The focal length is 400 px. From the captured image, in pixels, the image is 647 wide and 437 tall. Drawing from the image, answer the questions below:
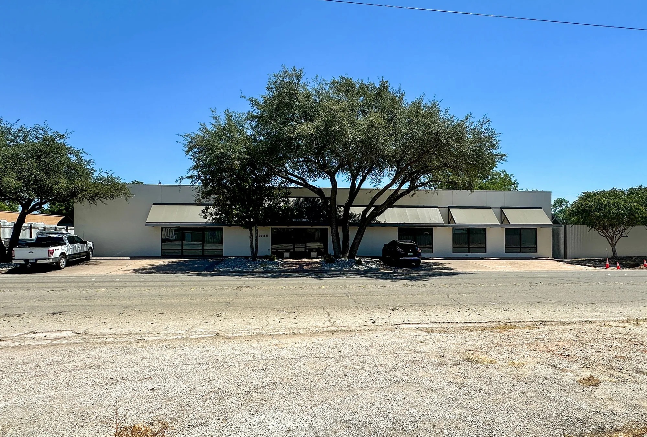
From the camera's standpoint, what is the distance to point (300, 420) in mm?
3688

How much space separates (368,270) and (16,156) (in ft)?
61.3

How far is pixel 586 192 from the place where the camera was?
90.4ft

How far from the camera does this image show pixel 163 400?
410 centimetres

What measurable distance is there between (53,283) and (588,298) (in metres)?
17.7

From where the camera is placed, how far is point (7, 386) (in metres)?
4.52

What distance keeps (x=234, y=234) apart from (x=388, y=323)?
20.9 m

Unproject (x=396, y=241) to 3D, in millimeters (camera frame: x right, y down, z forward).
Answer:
(4200, 1335, 22828)

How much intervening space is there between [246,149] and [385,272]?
30.7ft

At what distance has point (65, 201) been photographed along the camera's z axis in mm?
21531

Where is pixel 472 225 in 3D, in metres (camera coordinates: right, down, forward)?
(10.53, 0.50, 28.22)

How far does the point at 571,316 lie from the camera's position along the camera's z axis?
8.88 meters

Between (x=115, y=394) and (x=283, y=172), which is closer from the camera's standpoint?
(x=115, y=394)

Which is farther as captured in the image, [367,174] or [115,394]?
[367,174]

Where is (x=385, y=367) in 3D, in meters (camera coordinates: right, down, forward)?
(0.80, 1.92, 5.14)

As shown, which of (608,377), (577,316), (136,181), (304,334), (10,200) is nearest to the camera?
(608,377)

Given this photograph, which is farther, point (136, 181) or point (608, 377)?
point (136, 181)

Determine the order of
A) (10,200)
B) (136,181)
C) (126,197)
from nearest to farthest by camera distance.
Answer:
1. (10,200)
2. (126,197)
3. (136,181)

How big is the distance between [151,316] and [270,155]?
12.4m

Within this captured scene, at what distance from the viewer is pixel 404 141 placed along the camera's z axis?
1869 centimetres

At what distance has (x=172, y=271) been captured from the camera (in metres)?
19.6

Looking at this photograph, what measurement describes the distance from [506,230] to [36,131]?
101ft

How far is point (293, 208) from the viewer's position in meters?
26.6
